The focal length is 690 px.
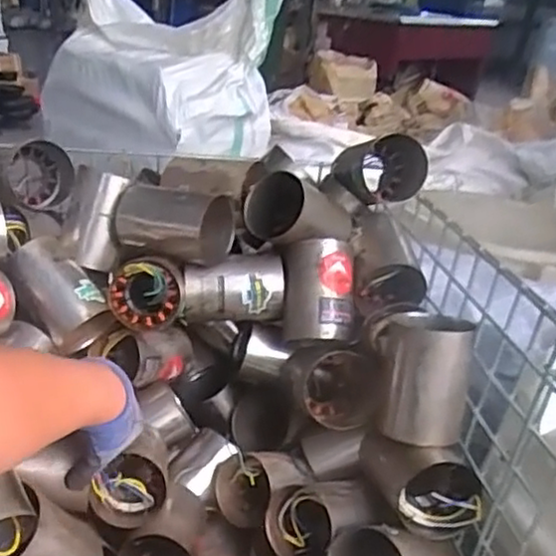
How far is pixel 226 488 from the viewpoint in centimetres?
86.3

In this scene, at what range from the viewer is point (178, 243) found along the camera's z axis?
89.0cm

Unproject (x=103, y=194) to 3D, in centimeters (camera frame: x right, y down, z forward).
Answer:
(-23.4, -11.1, 90.8)

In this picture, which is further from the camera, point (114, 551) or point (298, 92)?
point (298, 92)

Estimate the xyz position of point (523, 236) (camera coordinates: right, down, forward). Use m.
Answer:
(0.486, -0.078, 1.509)

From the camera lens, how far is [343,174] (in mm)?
997

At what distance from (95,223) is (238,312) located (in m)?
0.228

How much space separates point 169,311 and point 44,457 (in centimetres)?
25.1

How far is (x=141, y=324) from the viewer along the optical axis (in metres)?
0.854

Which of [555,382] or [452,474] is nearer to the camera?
[555,382]

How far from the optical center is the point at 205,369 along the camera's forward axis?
1.023m

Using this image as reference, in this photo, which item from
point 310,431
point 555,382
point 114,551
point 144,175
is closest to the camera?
point 555,382

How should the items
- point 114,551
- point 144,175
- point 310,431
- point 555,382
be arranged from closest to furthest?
point 555,382 < point 114,551 < point 310,431 < point 144,175

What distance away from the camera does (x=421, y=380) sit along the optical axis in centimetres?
75.6

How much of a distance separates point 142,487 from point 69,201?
0.405 meters

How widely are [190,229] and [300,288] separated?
0.523ft

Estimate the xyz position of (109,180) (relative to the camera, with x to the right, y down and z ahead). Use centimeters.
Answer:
(-22.4, -12.8, 90.1)

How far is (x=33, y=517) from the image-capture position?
1.929 ft

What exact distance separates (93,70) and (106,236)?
0.590 m

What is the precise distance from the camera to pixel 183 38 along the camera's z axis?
1.420 metres

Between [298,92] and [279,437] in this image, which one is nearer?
[279,437]

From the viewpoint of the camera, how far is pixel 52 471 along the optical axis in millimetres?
684

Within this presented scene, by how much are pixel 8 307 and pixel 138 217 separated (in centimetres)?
21.2
